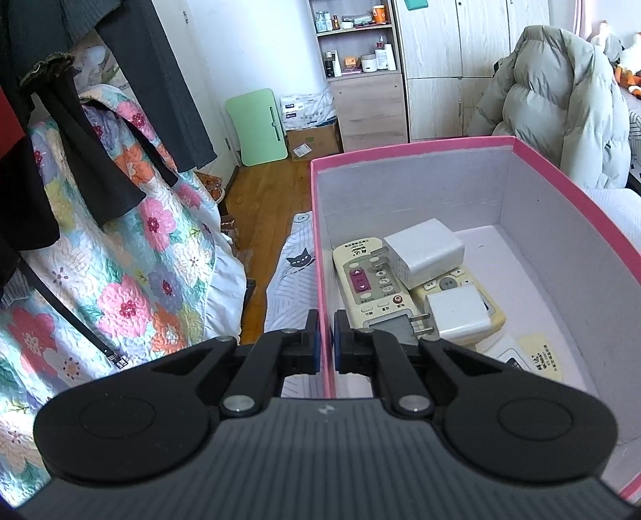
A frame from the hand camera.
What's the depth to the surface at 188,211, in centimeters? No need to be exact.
92 centimeters
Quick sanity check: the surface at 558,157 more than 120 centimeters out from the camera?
no
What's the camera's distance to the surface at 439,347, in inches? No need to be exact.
3 inches
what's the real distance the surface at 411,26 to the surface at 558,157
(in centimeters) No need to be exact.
120 centimeters
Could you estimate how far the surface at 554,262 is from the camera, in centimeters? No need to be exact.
20 centimeters
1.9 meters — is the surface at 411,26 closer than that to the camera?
yes
